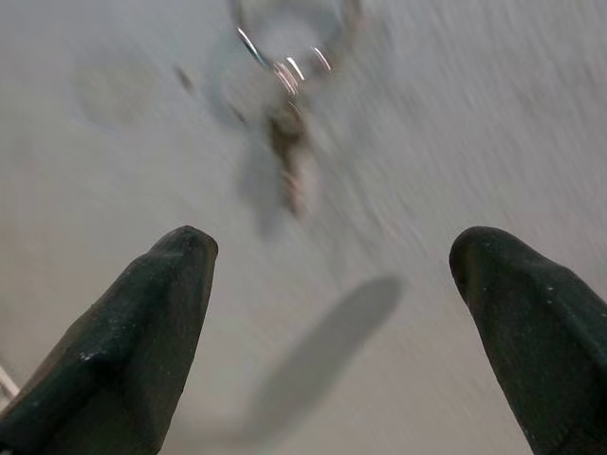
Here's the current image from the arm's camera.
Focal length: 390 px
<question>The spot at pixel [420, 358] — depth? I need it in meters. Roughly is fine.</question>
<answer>The depth is 0.15 m.</answer>
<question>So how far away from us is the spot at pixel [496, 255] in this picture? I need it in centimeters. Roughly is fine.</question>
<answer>Around 8 cm.</answer>
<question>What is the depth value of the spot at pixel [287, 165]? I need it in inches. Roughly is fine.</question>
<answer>It's 6 in away.</answer>
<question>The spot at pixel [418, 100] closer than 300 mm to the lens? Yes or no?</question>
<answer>Yes.</answer>
